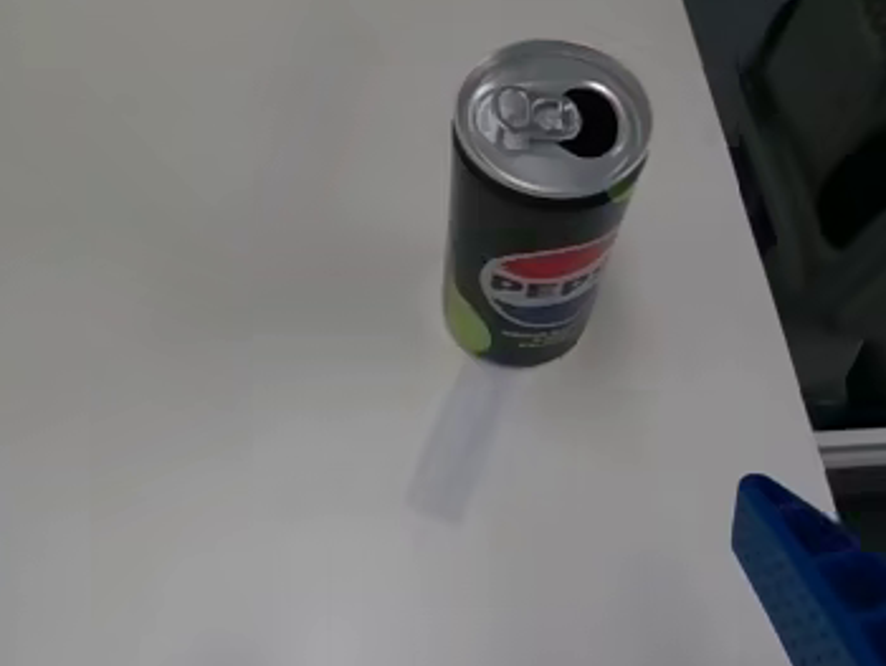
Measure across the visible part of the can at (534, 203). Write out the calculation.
Real size ~ 4.7 cm
Opposite edges: (452, 200), (626, 207)
Apparent size = sqrt((626 - 452)**2 + (207 - 200)**2) = 174 px
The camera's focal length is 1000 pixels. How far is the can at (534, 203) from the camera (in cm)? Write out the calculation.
Distance = focal length * real size / apparent size = 1000 * 4.7 / 174 = 27.0 cm
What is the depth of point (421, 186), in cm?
37.4
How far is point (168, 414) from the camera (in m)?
0.33
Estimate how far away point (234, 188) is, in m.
0.38
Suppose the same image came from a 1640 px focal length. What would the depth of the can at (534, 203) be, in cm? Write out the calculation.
Distance = focal length * real size / apparent size = 1640 * 4.7 / 174 = 44.3 cm
